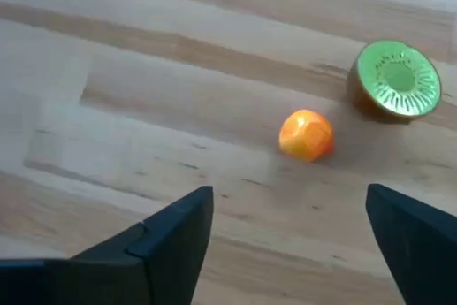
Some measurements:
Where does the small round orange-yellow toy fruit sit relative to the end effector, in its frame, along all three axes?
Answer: right: 1.1 centimeters, up: 0.7 centimeters, forward: 5.5 centimeters
